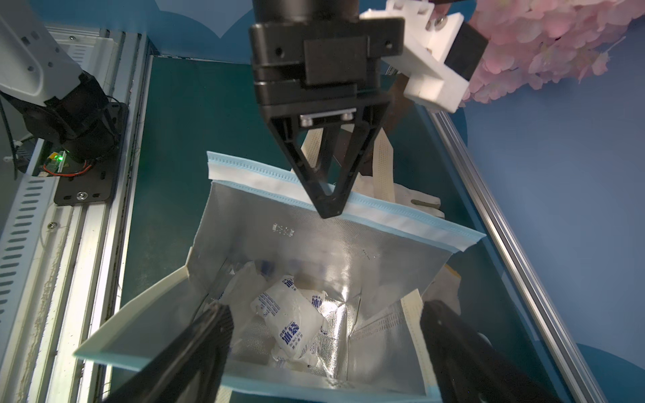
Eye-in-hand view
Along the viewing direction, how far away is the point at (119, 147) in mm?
418 mm
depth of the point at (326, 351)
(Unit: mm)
329 mm
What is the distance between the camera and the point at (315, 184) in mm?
162 mm
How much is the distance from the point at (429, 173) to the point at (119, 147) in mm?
699 mm
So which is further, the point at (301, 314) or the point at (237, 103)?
the point at (237, 103)
